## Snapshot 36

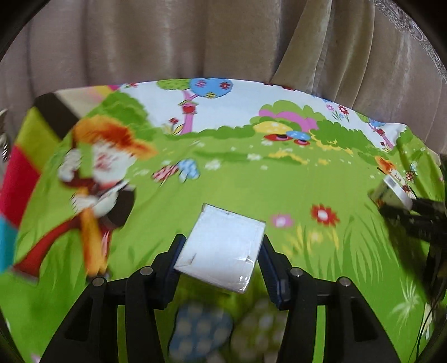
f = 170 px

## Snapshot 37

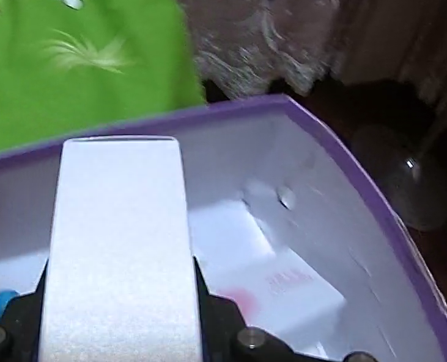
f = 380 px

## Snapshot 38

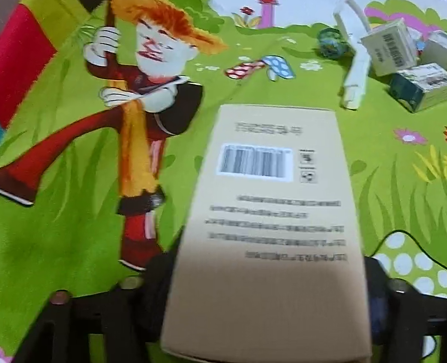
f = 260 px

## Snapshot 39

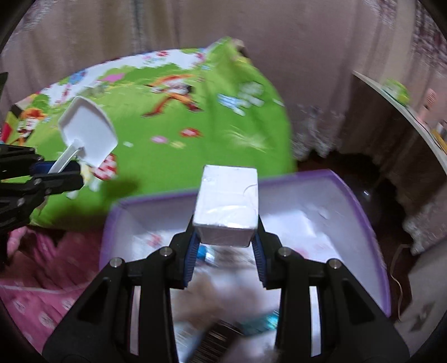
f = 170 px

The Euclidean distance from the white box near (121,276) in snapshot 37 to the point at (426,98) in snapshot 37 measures 157.1 centimetres.
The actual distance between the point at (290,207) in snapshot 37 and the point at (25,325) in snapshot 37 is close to 23.0 centimetres.
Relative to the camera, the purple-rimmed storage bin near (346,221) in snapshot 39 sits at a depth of 20.5 centimetres.
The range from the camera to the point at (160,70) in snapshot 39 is 48.5 centimetres.
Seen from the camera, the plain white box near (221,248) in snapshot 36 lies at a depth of 8.7 centimetres.
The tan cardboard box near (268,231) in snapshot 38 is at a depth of 8.5 centimetres.
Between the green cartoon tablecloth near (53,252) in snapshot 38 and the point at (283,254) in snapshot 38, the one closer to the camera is the point at (283,254) in snapshot 38.
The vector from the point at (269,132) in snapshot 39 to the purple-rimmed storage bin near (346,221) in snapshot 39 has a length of 18.7 centimetres.
